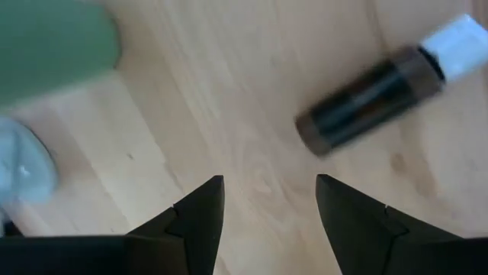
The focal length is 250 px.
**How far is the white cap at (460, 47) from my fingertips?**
Approx. 12.4 centimetres.

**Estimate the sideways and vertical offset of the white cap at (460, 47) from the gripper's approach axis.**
10.2 centimetres right and 5.7 centimetres up.

